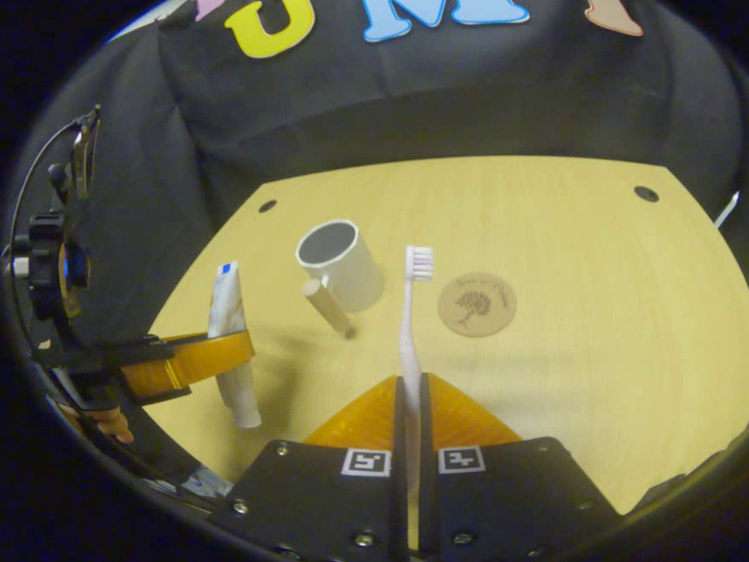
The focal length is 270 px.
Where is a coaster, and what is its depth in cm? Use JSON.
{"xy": [476, 304], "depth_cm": 33.2}
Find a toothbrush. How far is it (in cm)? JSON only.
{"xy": [410, 361], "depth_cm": 14.8}
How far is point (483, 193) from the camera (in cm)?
50.0
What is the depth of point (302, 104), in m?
0.573
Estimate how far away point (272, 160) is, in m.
0.755
